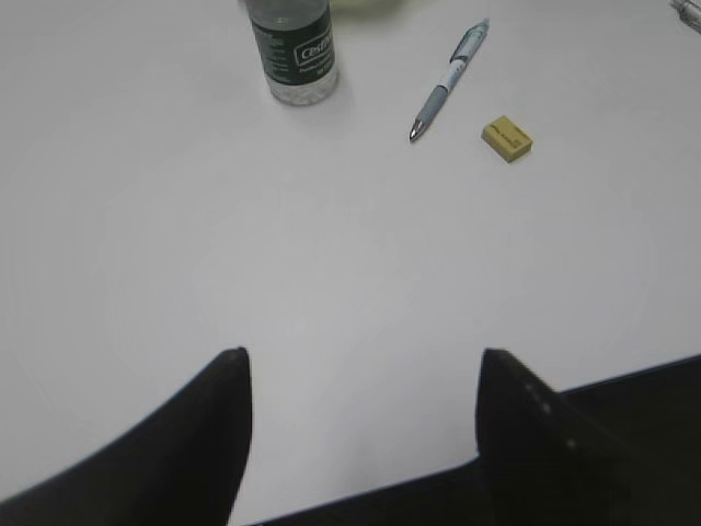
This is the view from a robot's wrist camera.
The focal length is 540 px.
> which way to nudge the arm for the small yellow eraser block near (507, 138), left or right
right
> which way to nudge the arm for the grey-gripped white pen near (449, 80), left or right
right
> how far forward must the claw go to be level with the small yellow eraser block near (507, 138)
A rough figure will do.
30 cm
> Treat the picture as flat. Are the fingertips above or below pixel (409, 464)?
above
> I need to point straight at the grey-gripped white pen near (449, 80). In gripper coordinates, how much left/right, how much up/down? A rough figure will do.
7 cm to the right / 4 cm up
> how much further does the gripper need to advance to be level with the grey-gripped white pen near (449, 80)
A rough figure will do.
35 cm
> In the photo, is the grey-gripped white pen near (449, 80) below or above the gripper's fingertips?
above
